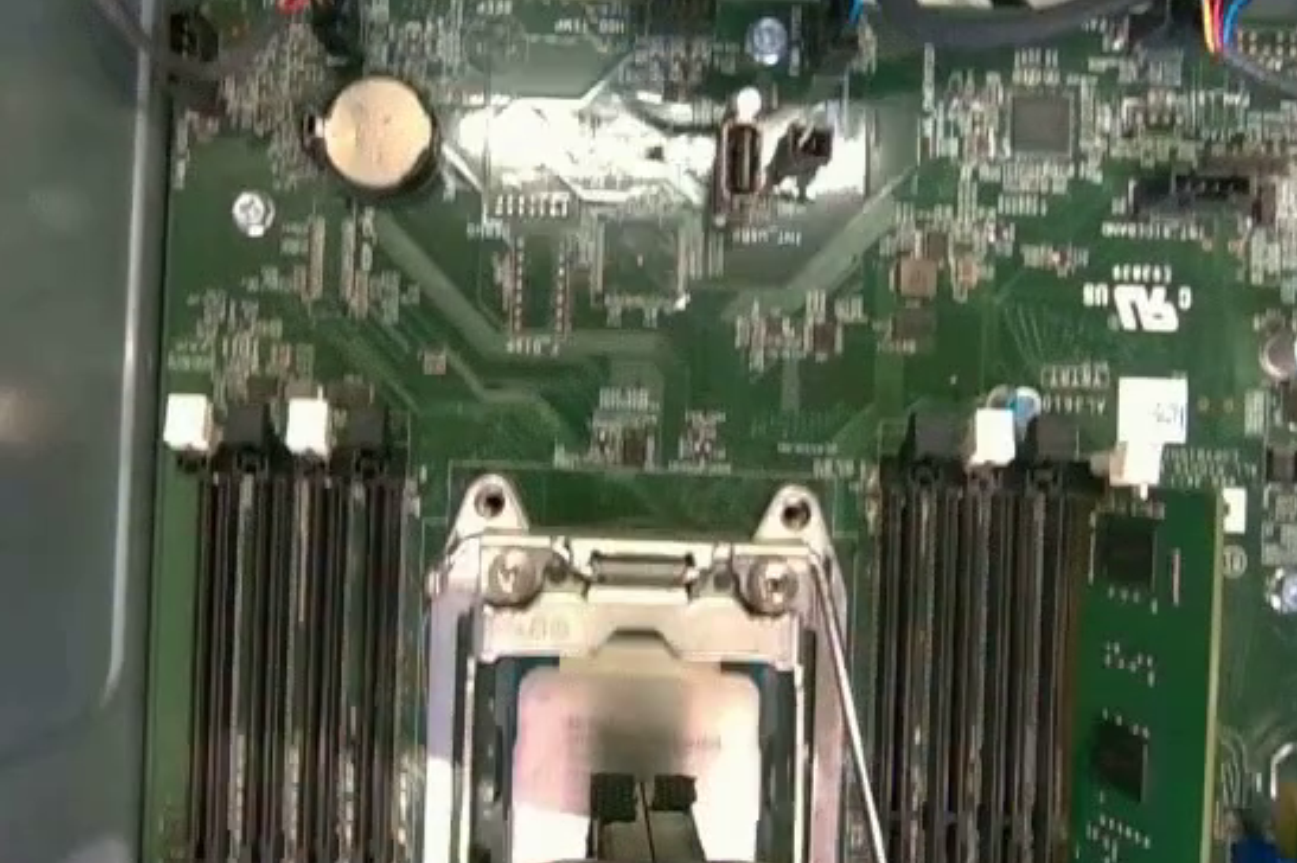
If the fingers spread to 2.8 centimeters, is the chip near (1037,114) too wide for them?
no
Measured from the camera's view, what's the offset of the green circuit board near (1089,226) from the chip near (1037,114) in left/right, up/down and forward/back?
0.9 centimeters right, 2.1 centimeters down and 0.1 centimeters back
